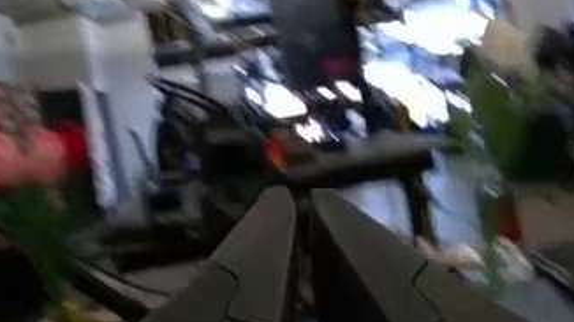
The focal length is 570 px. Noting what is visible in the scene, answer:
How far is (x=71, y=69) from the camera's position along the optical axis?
509.2cm

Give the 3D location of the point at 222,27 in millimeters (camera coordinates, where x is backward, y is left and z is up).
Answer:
(-5292, 615, 1264)

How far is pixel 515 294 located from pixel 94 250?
76.4 cm

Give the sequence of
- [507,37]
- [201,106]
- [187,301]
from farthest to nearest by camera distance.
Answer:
[201,106], [507,37], [187,301]

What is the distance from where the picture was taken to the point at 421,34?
541.5 centimetres

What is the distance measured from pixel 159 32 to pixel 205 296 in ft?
17.78

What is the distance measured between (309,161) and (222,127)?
587 mm

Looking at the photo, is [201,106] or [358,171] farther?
[358,171]

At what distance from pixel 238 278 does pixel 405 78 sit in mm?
5400

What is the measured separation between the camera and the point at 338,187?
1.15m

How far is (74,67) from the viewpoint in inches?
200.69

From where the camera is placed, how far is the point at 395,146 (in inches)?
49.08

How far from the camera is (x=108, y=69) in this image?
16.954ft

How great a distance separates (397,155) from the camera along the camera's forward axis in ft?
3.83

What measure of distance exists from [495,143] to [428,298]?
548mm

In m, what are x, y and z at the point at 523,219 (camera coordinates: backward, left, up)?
(-4.176, -1.652, -0.399)

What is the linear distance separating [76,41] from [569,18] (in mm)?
4487

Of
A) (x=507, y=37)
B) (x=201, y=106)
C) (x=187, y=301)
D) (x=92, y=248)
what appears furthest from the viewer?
(x=92, y=248)

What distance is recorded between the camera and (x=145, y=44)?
17.095 ft

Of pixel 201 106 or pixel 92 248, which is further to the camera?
pixel 92 248

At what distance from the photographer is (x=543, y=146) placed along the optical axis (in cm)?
511.1

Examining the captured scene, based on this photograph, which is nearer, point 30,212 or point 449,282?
point 449,282

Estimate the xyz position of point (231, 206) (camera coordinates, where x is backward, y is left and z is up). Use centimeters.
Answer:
(-57.6, 5.7, -4.5)
